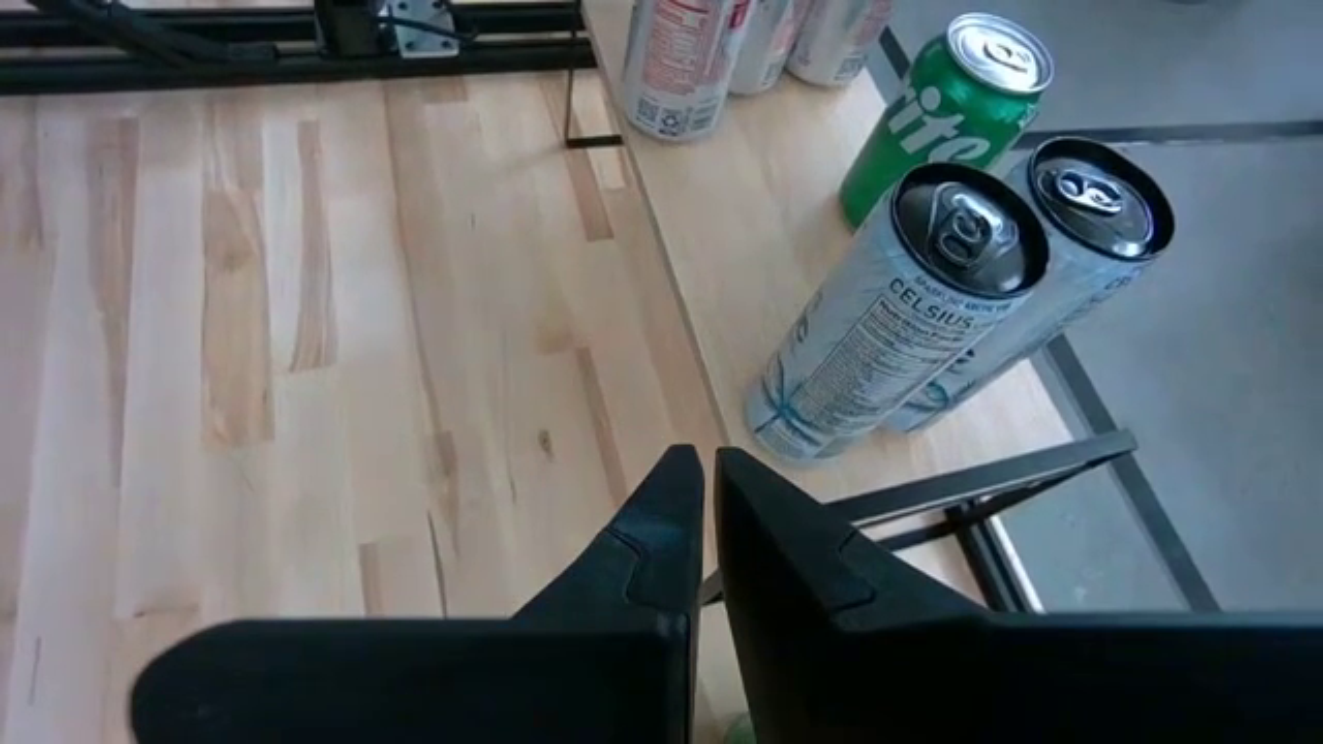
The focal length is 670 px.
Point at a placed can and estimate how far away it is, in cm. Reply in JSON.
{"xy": [687, 34], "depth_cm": 37.5}
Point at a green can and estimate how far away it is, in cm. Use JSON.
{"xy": [962, 112], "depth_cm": 31.7}
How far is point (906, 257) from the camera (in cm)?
20.9
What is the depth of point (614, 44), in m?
0.45
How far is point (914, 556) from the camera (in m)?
0.47
